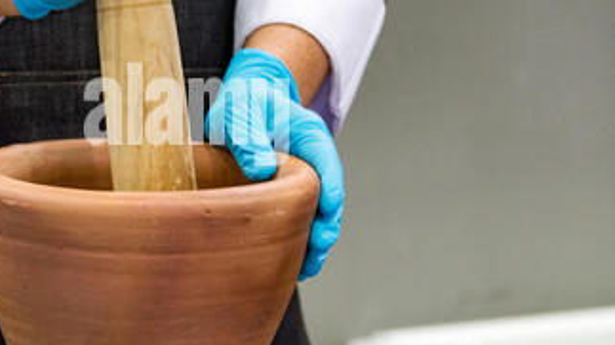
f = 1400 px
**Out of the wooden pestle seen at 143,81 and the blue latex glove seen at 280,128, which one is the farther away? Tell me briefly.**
My answer is the blue latex glove.

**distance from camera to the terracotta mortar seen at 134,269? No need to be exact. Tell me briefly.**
Looks like 738 millimetres.

